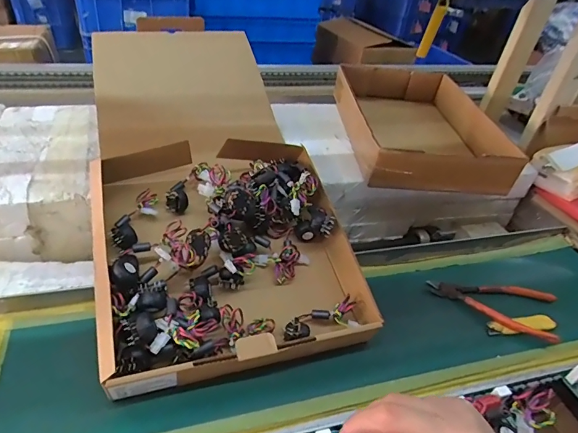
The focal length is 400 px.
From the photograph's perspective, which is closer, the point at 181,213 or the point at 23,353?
the point at 23,353

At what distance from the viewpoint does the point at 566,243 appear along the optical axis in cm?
66.8

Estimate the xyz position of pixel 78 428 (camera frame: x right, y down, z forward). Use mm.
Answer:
(-190, 192, 350)

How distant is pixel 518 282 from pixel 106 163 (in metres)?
0.594

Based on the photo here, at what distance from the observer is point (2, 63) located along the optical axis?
1070 mm

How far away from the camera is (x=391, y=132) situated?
89.4cm

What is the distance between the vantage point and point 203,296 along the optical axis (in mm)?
441

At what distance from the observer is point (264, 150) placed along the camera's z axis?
57.9cm

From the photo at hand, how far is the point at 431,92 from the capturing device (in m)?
0.933

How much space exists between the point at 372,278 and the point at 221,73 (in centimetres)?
44.7

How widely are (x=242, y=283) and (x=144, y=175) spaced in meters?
0.215

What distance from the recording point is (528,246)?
0.656 m

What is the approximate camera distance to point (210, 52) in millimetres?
699

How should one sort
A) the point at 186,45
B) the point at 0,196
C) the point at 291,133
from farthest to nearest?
1. the point at 291,133
2. the point at 186,45
3. the point at 0,196

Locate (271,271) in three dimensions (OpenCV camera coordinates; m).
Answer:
(-0.023, 0.069, 0.505)

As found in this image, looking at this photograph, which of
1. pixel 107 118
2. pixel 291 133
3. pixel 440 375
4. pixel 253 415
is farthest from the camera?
pixel 291 133

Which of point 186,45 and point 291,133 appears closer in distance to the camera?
point 186,45

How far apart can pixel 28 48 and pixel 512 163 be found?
4.035 feet

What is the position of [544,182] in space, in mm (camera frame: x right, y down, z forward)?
(482, -65, 792)

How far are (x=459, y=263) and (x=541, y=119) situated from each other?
1.279 feet

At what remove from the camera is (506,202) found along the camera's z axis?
80.9cm

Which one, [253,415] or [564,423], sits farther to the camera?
[564,423]

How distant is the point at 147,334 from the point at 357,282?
0.792 ft
